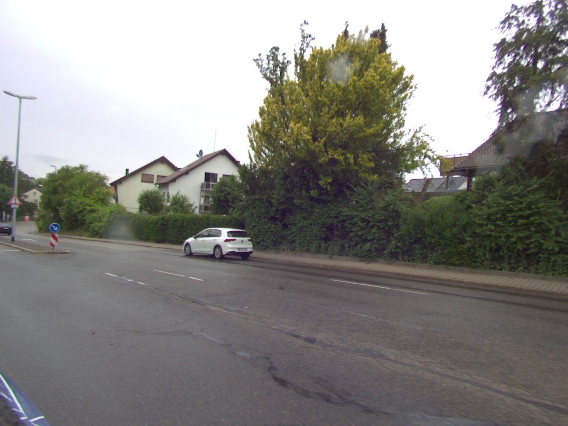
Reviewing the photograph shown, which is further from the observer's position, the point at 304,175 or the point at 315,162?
the point at 304,175

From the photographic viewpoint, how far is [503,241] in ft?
39.0

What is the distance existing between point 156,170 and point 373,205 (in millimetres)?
51573

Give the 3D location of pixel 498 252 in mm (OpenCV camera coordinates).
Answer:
(7366, 1331, 12073)

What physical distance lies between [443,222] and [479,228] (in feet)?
3.85

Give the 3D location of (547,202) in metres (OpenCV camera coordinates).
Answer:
(8.29, -0.31, 11.04)

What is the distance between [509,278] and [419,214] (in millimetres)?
3983

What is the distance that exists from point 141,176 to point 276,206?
46.0 meters

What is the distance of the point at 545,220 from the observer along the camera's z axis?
37.0 ft

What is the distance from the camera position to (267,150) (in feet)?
72.4

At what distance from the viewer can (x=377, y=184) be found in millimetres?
16296

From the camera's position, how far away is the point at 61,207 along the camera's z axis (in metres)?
49.8

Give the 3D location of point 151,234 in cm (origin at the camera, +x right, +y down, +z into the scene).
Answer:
(-1129, 180, 3036)

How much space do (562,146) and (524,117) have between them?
1.91 m

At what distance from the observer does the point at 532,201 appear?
11520 mm

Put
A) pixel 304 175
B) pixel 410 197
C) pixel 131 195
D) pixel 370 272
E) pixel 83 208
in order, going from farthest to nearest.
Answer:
1. pixel 131 195
2. pixel 83 208
3. pixel 304 175
4. pixel 410 197
5. pixel 370 272

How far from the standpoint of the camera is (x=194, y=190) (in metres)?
47.7

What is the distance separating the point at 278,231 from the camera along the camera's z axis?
1979 cm

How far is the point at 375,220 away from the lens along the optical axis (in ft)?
51.6

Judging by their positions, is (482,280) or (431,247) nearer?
(482,280)

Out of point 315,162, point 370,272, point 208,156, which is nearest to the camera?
point 370,272

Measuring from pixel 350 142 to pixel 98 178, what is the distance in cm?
4276

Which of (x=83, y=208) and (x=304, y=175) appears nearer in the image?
(x=304, y=175)
